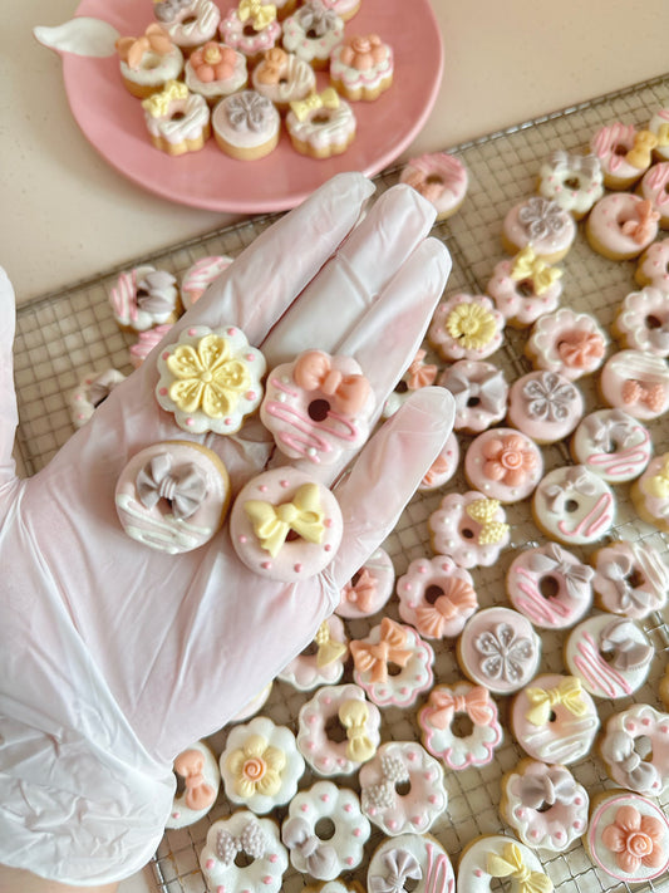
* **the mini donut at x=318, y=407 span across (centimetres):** 2.9
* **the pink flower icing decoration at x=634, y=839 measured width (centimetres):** 1.9
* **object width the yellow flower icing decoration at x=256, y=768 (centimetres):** 1.7
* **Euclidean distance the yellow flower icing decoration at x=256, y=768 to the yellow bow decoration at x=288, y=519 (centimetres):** 8.9
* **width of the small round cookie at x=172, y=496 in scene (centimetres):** 3.0
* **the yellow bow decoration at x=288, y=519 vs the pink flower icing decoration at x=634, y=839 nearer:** yellow bow decoration
